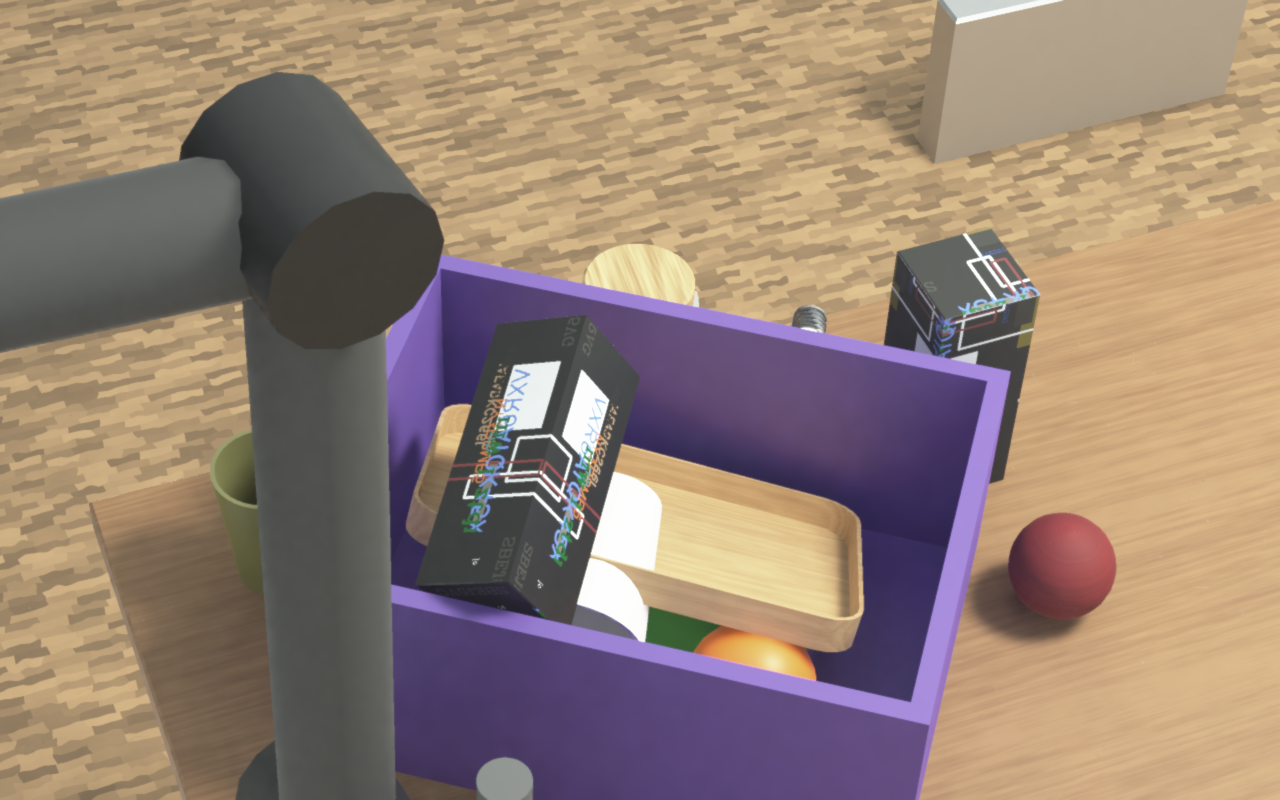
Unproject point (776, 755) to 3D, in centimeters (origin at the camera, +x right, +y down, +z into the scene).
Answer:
(8.1, 21.2, 153.4)

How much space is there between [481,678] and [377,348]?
0.402 metres

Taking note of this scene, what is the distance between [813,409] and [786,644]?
7.60 inches

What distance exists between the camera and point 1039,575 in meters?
1.712

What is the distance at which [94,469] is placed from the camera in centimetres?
268.0

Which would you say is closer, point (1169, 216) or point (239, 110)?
point (239, 110)

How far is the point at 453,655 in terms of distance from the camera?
5.077 feet

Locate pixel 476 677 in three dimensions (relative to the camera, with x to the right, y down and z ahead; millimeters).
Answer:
(-99, 168, 1557)

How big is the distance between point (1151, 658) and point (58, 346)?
1.470 meters

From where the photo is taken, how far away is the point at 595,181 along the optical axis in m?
3.028

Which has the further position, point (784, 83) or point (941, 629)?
point (784, 83)

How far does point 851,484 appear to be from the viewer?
69.90 inches

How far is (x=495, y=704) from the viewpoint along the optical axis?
61.85 inches

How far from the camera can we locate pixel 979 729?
1688mm

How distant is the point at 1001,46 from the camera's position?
2970 millimetres

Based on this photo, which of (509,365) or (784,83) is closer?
(509,365)

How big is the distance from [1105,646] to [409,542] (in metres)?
0.482
